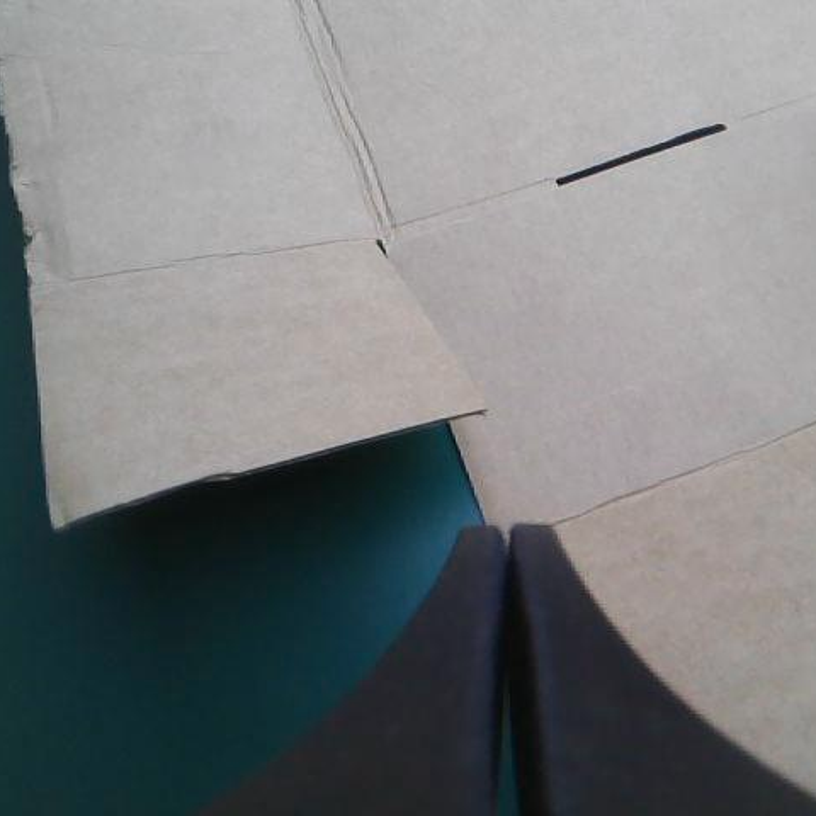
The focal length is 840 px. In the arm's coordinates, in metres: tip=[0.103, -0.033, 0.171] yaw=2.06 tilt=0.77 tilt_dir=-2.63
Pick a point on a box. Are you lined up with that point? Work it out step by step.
Box: pixel (682, 340)
Going straight down, the gripper lands at: (522, 648)
Error right in the picture ≈ 0.047 m
Error up in the picture ≈ 0.080 m
Picture right, in the arm's axes = (cos(yaw), sin(yaw)) = (cos(2.06), sin(2.06)) = (-0.470, 0.883)
Picture up, in the arm's axes = (-sin(yaw), cos(yaw)) = (-0.883, -0.470)
Move = error right × picture right + error up × picture up = 0.047 × (-0.470, 0.883) + 0.080 × (-0.883, -0.470) = (-0.093, 0.004) m
Target = tip + move = (0.103, -0.033) + (-0.093, 0.004) = (0.010, -0.029) m
Length of the move = √((-0.093)² + 0.004²) = 0.093 m
Lined up (within 0.02 m)? 0.093 ≥ 0.02, so no
